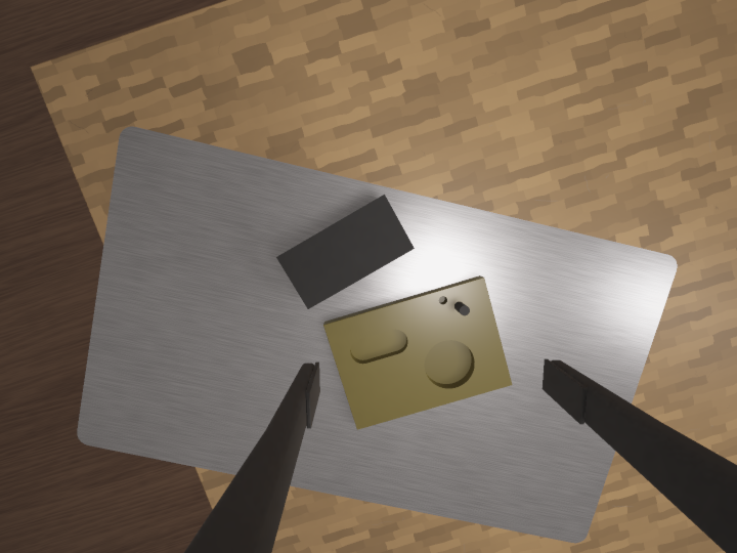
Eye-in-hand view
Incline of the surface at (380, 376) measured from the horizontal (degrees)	0
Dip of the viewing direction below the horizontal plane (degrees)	83
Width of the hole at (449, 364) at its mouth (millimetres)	53
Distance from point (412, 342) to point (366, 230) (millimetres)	128
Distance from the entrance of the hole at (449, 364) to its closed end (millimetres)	12
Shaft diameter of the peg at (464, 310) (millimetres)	10
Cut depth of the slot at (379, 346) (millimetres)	11
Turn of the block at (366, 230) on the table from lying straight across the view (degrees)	30
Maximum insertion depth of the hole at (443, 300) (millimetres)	11
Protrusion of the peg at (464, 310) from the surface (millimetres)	21
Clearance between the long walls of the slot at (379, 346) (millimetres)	27
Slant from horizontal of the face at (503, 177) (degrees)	0
